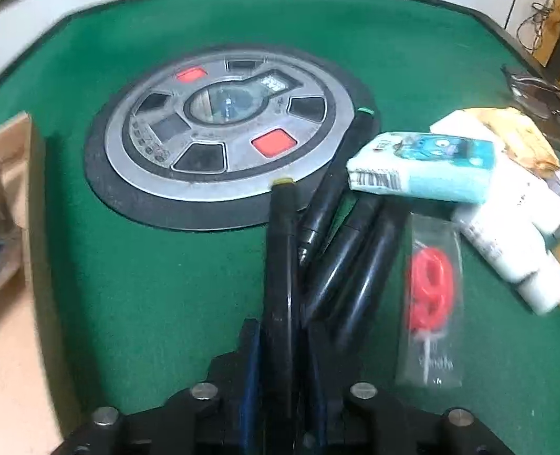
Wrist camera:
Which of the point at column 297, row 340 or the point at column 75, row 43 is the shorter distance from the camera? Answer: point at column 297, row 340
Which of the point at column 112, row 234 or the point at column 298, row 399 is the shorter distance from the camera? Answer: point at column 298, row 399
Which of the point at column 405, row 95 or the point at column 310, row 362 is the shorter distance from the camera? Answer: point at column 310, row 362
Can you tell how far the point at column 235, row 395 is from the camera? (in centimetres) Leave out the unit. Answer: 7.5
